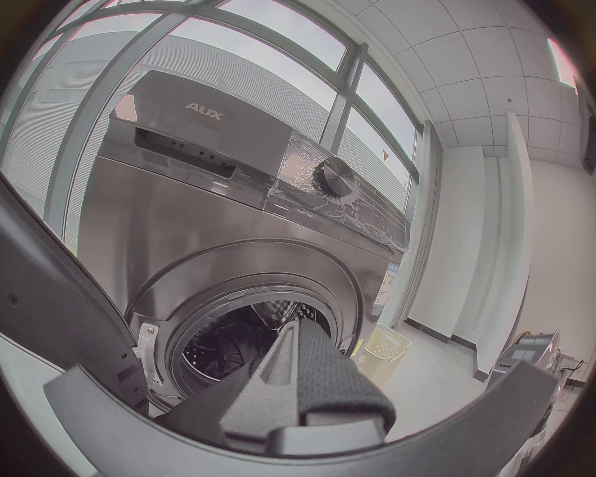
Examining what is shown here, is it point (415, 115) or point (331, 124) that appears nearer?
point (331, 124)

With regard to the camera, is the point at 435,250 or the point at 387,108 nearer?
the point at 387,108

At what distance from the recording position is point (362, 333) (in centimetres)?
33.6

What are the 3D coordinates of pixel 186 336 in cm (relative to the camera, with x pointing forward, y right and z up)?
(16.0, -14.2, -12.8)

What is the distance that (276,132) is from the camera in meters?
0.171

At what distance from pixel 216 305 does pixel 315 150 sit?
0.237 meters

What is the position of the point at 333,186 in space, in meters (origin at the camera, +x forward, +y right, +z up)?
(0.204, 0.047, 0.067)

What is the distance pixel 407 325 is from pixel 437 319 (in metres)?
0.428

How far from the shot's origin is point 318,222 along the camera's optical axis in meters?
0.217

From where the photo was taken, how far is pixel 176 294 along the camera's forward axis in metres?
0.155

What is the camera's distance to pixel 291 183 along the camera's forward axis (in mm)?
182

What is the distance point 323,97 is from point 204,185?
1.413 meters

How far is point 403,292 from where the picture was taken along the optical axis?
5.091ft

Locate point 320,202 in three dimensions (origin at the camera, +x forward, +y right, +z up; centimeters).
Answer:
(20.8, 3.0, 4.5)

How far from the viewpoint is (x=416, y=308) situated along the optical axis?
186.5 cm

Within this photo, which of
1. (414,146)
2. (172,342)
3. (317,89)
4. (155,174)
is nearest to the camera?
(155,174)

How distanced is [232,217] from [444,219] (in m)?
2.733

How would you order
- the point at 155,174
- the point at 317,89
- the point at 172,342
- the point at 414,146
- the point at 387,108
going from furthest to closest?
the point at 414,146 > the point at 387,108 > the point at 317,89 > the point at 172,342 > the point at 155,174

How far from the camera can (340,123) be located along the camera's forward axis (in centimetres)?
96.1

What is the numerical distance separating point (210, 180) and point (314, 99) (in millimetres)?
1324

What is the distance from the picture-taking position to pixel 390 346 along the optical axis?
2.429 ft

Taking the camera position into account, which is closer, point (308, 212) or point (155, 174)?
point (155, 174)

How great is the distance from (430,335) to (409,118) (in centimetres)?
300.1
